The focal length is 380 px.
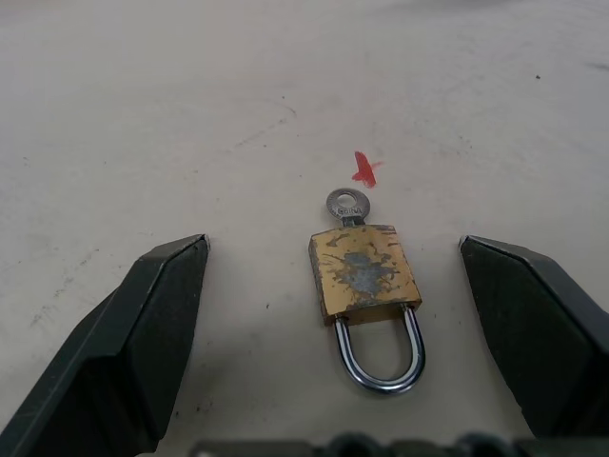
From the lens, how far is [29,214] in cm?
11.1

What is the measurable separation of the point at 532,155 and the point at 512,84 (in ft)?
0.143

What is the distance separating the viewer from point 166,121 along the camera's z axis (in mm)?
137

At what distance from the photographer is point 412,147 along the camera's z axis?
13.0cm

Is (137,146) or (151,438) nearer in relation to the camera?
(151,438)

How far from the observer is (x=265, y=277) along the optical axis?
99 millimetres

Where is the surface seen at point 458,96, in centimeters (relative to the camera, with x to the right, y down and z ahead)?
(6.1, -5.3, 14.8)

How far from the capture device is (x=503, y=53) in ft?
0.549

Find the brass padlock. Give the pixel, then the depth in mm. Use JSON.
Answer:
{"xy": [364, 270], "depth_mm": 92}

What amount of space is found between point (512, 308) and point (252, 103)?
0.113 meters

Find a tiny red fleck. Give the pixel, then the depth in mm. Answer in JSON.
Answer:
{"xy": [364, 168], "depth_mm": 124}

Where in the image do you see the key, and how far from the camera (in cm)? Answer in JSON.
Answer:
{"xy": [346, 204], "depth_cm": 11.4}

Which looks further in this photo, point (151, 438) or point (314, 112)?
point (314, 112)

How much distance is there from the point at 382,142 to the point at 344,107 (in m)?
0.023

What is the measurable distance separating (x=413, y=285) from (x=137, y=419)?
6.4 centimetres

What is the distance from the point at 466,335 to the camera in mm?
90

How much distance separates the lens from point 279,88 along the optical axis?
150 mm

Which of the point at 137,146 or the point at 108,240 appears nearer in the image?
the point at 108,240

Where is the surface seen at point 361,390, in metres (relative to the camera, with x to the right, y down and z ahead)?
(0.012, 0.036, 0.083)

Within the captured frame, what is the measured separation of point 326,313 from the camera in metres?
0.087
